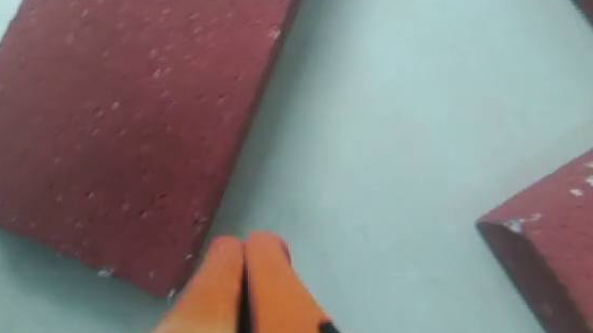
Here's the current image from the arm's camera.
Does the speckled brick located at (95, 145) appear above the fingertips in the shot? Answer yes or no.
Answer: Yes.
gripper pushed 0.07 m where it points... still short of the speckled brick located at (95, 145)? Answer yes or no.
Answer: yes
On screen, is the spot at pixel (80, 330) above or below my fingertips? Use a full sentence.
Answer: In the 2D image, the spot at pixel (80, 330) is below the fingertips.
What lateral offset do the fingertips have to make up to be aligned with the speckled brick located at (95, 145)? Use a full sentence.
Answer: The left-right offset of the speckled brick located at (95, 145) with respect to the end effector is 0.066 m to the left.
